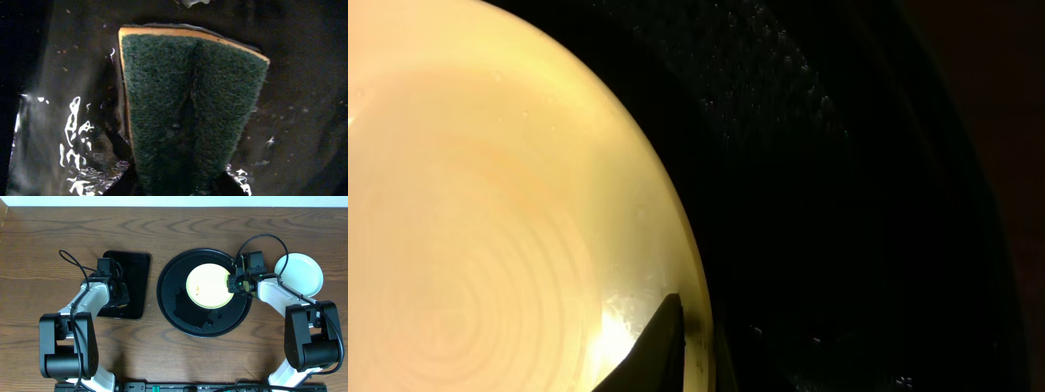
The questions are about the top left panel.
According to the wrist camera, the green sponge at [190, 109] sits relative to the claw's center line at 0.036 m up.
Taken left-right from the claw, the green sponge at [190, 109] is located 0.007 m right.
